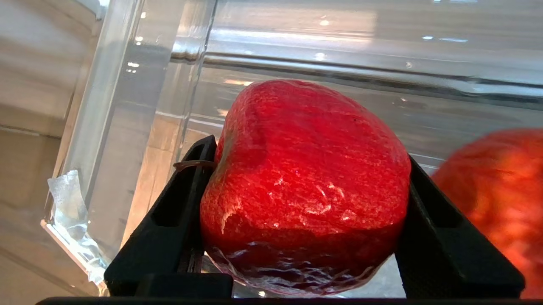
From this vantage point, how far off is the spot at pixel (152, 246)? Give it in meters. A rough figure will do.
0.07 m
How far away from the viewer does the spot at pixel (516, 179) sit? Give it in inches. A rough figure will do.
4 in
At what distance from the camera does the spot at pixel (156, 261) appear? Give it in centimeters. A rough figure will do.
7 cm
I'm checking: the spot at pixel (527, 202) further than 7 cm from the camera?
Yes
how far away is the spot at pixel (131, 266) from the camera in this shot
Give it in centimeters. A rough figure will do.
6 cm
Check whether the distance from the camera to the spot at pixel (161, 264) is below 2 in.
No
